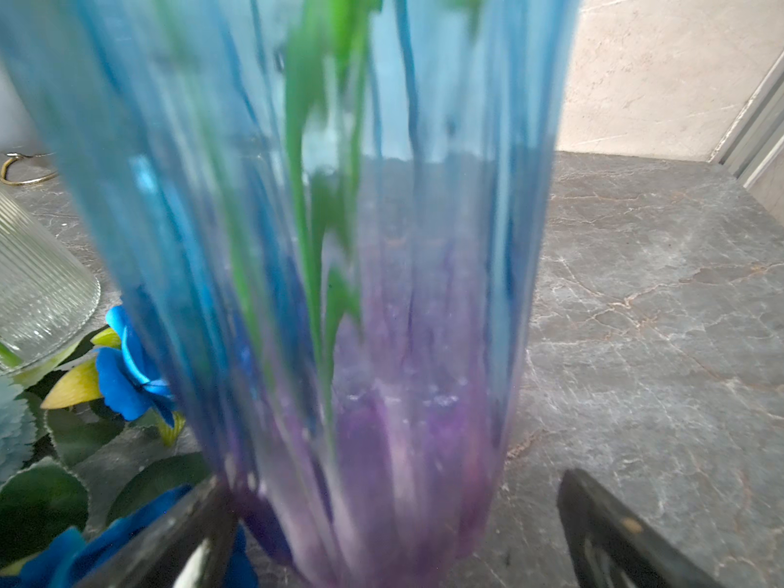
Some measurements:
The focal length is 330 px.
L/R offset from the gripper to the blue rose at (x=61, y=566) (cm):
9.8 left
Wrist-cam up/down from the tool axis toward the blue rose at (x=61, y=566):
down
